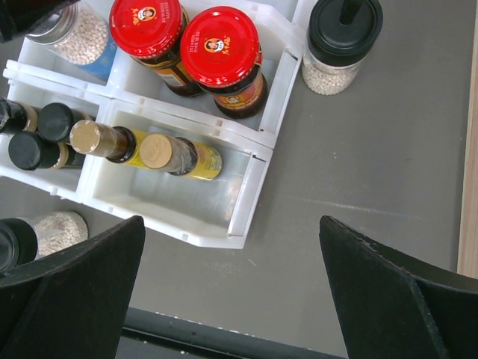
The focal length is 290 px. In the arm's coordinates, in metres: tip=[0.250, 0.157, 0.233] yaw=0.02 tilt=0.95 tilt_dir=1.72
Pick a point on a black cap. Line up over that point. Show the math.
Black cap: pixel (339, 45)
Where the gripper would land: (263, 210)
Gap right in the image ≈ 0.074 m
Gap up in the image ≈ 0.146 m
Image right, in the arm's axes = (cos(yaw), sin(yaw)) = (cos(0.02), sin(0.02)) = (1.000, 0.020)
Image up, in the arm's axes = (-sin(yaw), cos(yaw)) = (-0.020, 1.000)
Move = gap right × image right + gap up × image up = 0.074 × (1.000, 0.020) + 0.146 × (-0.020, 1.000) = (0.071, 0.147) m
New position = tip + move = (0.250, 0.157) + (0.071, 0.147) = (0.321, 0.304) m
Distance to move = √(0.071² + 0.147²) = 0.163 m
Already lined up (within 0.02 m)? 0.163 ≥ 0.02, so no
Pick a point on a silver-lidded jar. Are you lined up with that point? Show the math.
Silver-lidded jar: pixel (75, 33)
Where the gripper would land: (263, 210)
Gap right in the image ≈ -0.165 m
Gap up in the image ≈ 0.164 m
Image right, in the arm's axes = (cos(yaw), sin(yaw)) = (cos(0.02), sin(0.02)) = (1.000, 0.020)
Image up, in the arm's axes = (-sin(yaw), cos(yaw)) = (-0.020, 1.000)
Move = gap right × image right + gap up × image up = -0.165 × (1.000, 0.020) + 0.164 × (-0.020, 1.000) = (-0.168, 0.161) m
New position = tip + move = (0.250, 0.157) + (-0.168, 0.161) = (0.082, 0.318) m
Distance to move = √((-0.168)² + 0.161²) = 0.233 m
Lined up (within 0.02 m)? 0.233 ≥ 0.02, so no
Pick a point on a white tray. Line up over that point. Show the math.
White tray: pixel (281, 20)
Where the gripper would land: (263, 210)
Gap right in the image ≈ 0.023 m
Gap up in the image ≈ 0.198 m
Image right, in the arm's axes = (cos(yaw), sin(yaw)) = (cos(0.02), sin(0.02)) = (1.000, 0.020)
Image up, in the arm's axes = (-sin(yaw), cos(yaw)) = (-0.020, 1.000)
Move = gap right × image right + gap up × image up = 0.023 × (1.000, 0.020) + 0.198 × (-0.020, 1.000) = (0.019, 0.198) m
New position = tip + move = (0.250, 0.157) + (0.019, 0.198) = (0.269, 0.355) m
Distance to move = √(0.019² + 0.198²) = 0.199 m
Already lined up (within 0.02 m)? 0.199 ≥ 0.02, so no
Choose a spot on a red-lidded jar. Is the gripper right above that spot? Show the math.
Red-lidded jar: pixel (221, 52)
Where the gripper would land: (263, 210)
Gap right in the image ≈ -0.024 m
Gap up in the image ≈ 0.131 m
Image right, in the arm's axes = (cos(yaw), sin(yaw)) = (cos(0.02), sin(0.02)) = (1.000, 0.020)
Image up, in the arm's axes = (-sin(yaw), cos(yaw)) = (-0.020, 1.000)
Move = gap right × image right + gap up × image up = -0.024 × (1.000, 0.020) + 0.131 × (-0.020, 1.000) = (-0.027, 0.131) m
New position = tip + move = (0.250, 0.157) + (-0.027, 0.131) = (0.223, 0.288) m
Distance to move = √((-0.027)² + 0.131²) = 0.134 m
Lined up (within 0.02 m)? 0.134 ≥ 0.02, so no
